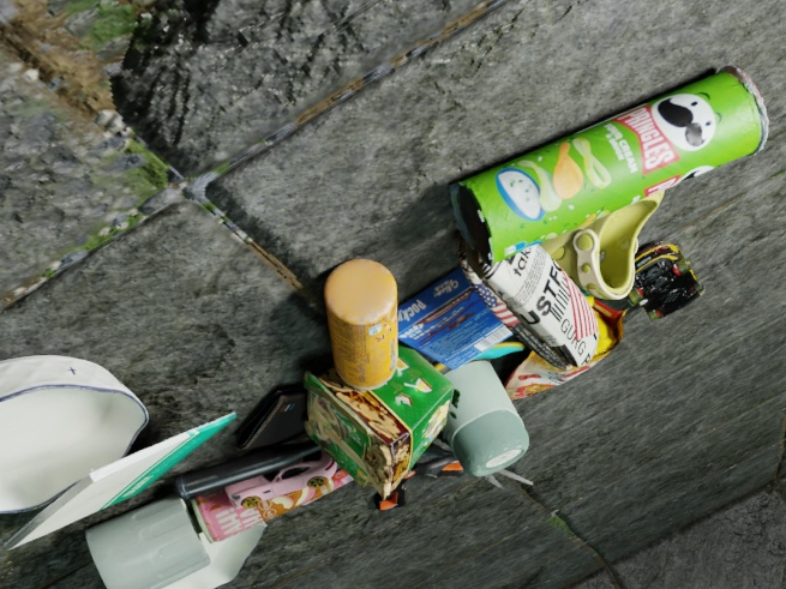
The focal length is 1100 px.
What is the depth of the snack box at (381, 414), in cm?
104.4
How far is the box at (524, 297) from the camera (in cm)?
94.4
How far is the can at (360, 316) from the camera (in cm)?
92.7
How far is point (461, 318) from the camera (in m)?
1.029
